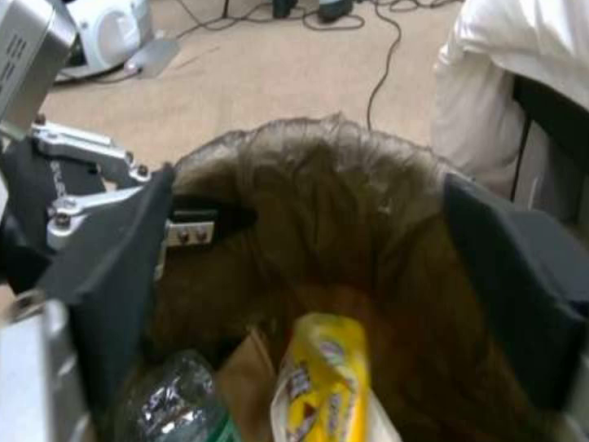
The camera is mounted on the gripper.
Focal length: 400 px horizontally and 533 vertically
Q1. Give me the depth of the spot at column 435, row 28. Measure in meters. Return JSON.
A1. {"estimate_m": 1.620}

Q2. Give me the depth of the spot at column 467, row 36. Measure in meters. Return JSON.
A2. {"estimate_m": 0.706}

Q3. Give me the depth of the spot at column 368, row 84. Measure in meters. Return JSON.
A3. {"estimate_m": 1.334}

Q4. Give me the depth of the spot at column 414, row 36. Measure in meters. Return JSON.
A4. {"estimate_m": 1.588}

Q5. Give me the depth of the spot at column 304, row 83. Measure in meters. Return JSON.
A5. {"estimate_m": 1.387}

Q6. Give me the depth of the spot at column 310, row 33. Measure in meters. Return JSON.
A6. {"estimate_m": 1.703}

